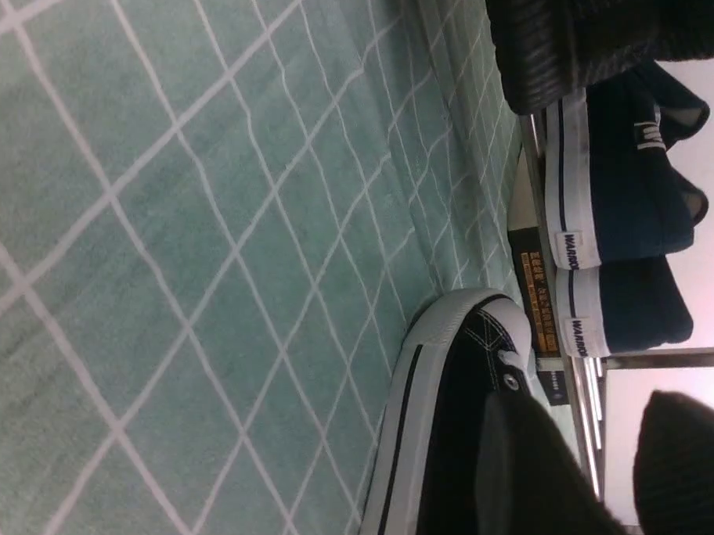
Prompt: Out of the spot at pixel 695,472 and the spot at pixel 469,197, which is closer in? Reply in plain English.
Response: Looks like the spot at pixel 695,472.

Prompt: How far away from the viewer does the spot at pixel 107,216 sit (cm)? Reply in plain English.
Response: That's 17.9 cm.

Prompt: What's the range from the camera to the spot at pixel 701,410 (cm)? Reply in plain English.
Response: The depth is 10.9 cm.

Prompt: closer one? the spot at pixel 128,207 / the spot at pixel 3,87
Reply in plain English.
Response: Looks like the spot at pixel 3,87.

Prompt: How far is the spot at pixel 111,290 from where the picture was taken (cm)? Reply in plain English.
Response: Estimated at 17.8 cm.

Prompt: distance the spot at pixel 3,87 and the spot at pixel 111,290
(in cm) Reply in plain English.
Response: 5.4 cm or so.

